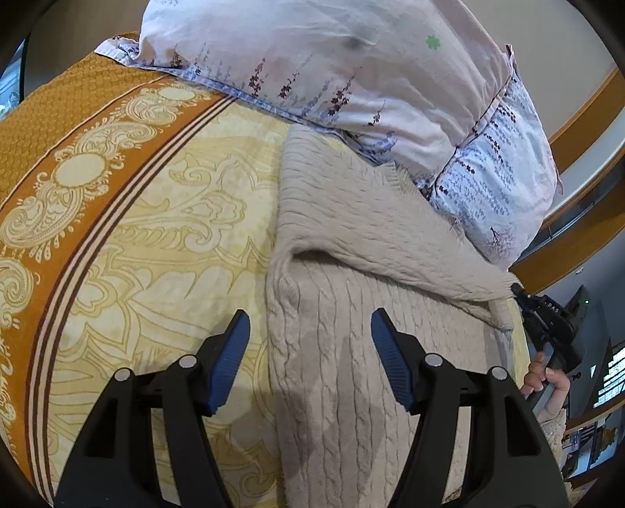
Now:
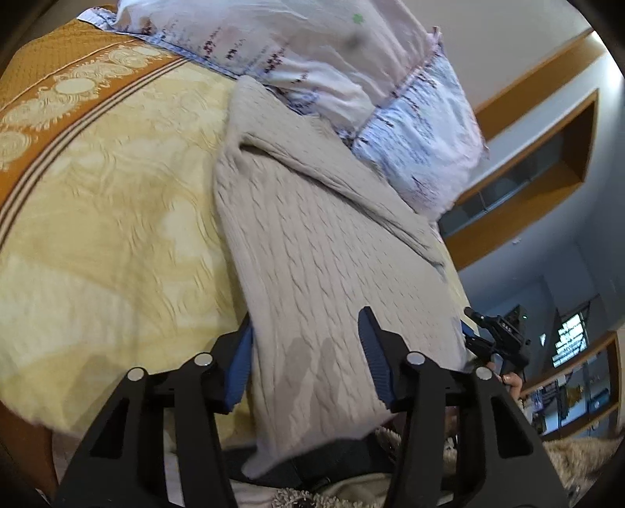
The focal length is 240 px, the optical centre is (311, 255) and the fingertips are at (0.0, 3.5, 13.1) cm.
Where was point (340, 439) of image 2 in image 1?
out of view
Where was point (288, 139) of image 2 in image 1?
[352, 223]
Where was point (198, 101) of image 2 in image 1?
[247, 174]
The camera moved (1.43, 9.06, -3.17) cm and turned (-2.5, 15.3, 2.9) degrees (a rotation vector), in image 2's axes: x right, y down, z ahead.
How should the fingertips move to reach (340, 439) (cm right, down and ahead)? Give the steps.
In image 1: out of view, so can't triangulate
Depth ≈ 13.9 cm
Right of the camera ≈ 2.2 cm
Down from the camera ≈ 13.7 cm
Offset = (right, down, depth) - fingertips = (2.2, 13.7, 13.9) - (0.0, 3.5, 13.1) = (2.2, 10.2, 0.8) cm
If I closed now, would that point be between the fingertips? no
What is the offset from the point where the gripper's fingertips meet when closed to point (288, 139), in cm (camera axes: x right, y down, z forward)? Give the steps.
In image 1: (352, 223)
Lens distortion: too large to triangulate
Depth ≈ 24.6 cm
Right of the camera ≈ -2.6 cm
Down from the camera ≈ -13.0 cm
Offset = (right, down, depth) - fingertips = (-2.6, -13.0, 24.6) - (0.0, 3.5, 13.1) = (-2.6, -16.5, 11.5) cm
If I closed now, would that point be between the fingertips? no
